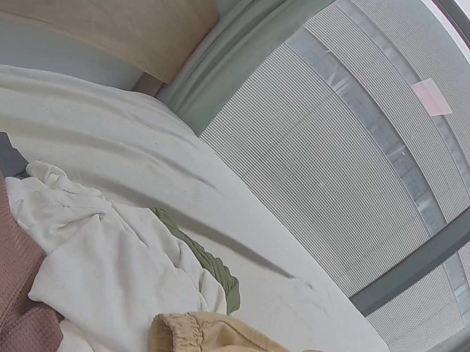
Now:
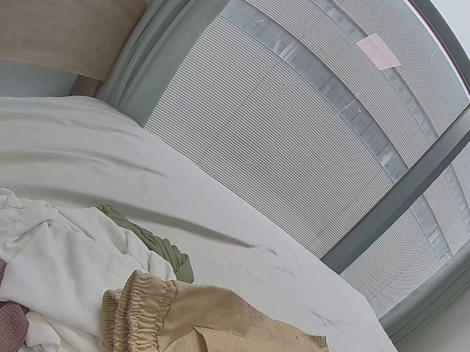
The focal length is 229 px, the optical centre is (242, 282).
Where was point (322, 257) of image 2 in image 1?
[351, 297]
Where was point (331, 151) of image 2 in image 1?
[378, 191]
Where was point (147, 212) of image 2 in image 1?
[198, 224]
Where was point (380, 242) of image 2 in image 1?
[412, 291]
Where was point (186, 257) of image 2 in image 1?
[236, 281]
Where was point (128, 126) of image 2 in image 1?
[186, 133]
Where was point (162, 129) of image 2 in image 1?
[215, 143]
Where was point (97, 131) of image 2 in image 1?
[156, 132]
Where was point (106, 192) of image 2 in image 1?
[161, 195]
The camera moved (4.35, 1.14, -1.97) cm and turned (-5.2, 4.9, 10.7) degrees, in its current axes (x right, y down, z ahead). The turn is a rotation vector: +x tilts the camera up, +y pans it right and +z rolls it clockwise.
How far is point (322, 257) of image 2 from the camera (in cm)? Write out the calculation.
Same point in image 1: (351, 297)
Lens distortion: too large to triangulate
Depth by eye ≈ 147.6 cm
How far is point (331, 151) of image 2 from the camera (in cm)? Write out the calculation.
Same point in image 1: (378, 191)
Lens distortion: too large to triangulate
Depth by eye ≈ 107.3 cm
